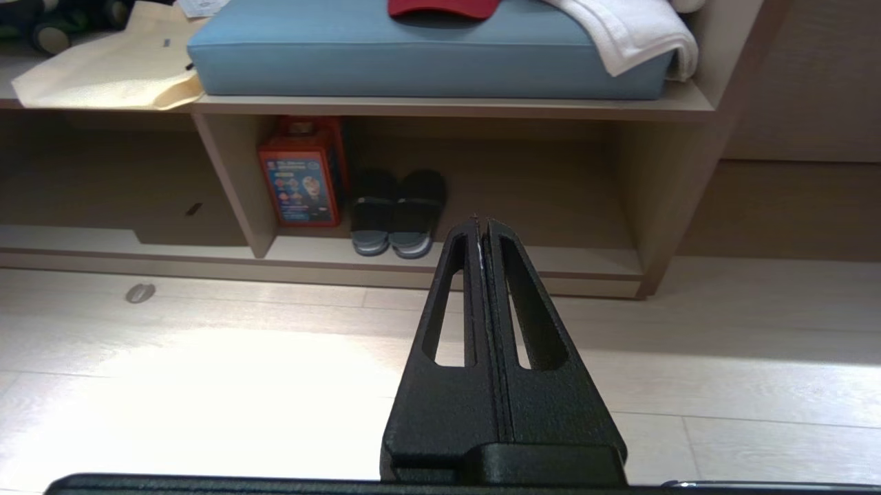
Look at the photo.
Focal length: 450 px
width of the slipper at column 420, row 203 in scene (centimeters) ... 10.1
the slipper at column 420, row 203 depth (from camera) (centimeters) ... 101.1
